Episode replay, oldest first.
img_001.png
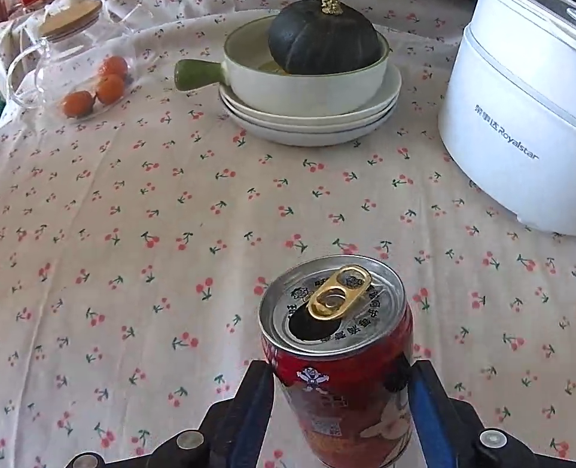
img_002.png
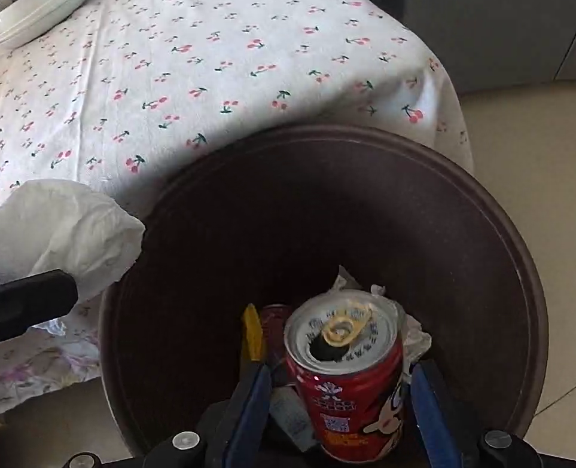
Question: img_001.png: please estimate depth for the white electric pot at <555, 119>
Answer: 19.7 centimetres

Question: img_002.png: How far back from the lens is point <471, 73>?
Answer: 53.5 centimetres

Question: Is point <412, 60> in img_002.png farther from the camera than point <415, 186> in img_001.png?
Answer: Nope

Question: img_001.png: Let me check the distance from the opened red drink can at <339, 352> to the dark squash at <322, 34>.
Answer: 26.6 centimetres

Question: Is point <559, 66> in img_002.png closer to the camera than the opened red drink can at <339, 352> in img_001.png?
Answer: Nope

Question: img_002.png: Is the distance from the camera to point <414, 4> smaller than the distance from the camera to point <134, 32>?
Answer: Nope

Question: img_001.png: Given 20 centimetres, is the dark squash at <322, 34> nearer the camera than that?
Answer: Nope

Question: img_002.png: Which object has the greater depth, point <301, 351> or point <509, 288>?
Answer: Point <509, 288>

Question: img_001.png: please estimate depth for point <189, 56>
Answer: 44.8 centimetres

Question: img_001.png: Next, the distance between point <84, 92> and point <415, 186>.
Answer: 38.9 centimetres

